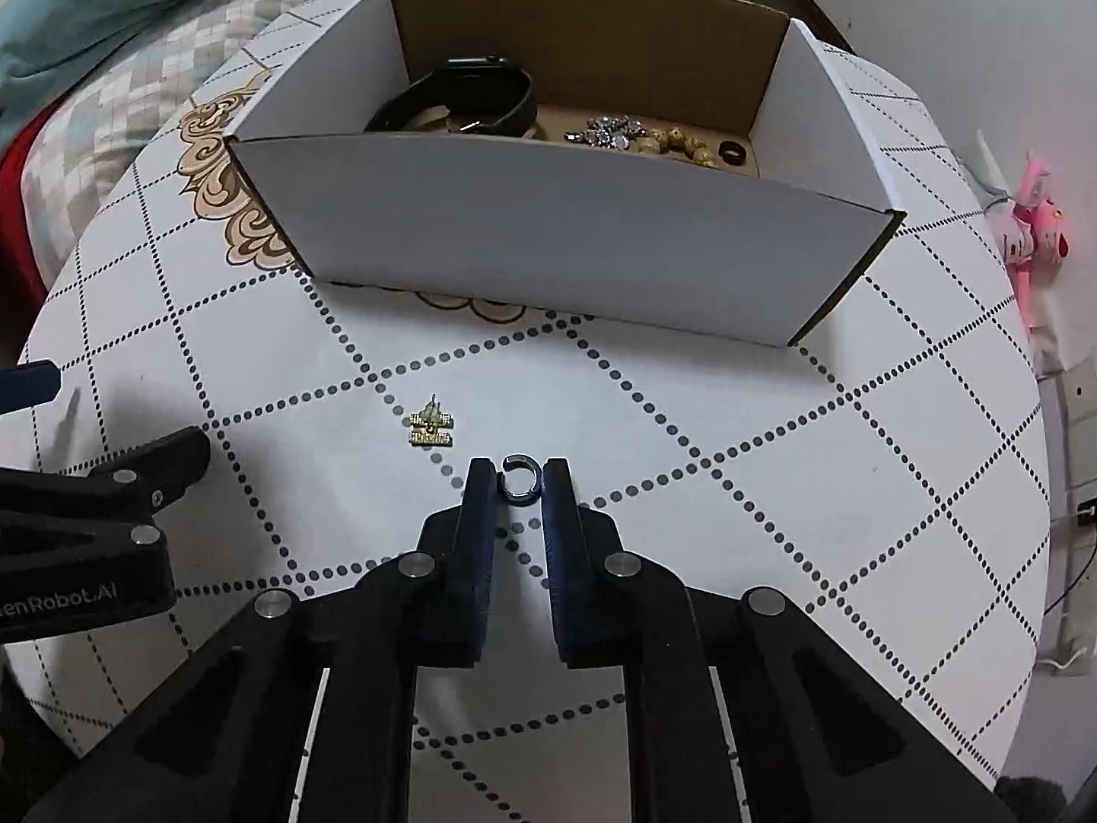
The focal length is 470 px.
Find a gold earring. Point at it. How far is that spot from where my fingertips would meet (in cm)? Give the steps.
Where the fingertips would meet: pixel (521, 483), depth ~ 12.9 cm
Gold earring: pixel (432, 429), depth ~ 13.7 cm
Forward = object depth - fingertip depth = 13.7 - 12.9 = 0.8 cm
Right of the fingertips ~ -2.6 cm
Down from the fingertips ~ -1.4 cm
Straight-line distance = sqrt(forward**2 + right**2 + down**2) = sqrt(0.8**2 + (-2.6)**2 + (-1.4)**2) = 3.1 cm
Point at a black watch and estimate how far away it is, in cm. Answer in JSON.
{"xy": [469, 96], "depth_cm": 18.6}
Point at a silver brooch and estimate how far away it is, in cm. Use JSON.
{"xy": [606, 137], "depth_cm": 18.6}
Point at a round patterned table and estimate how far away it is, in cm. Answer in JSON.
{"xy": [864, 484], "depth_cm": 12.1}
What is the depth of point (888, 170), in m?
0.086
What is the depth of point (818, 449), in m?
0.128
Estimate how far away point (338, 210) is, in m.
0.124
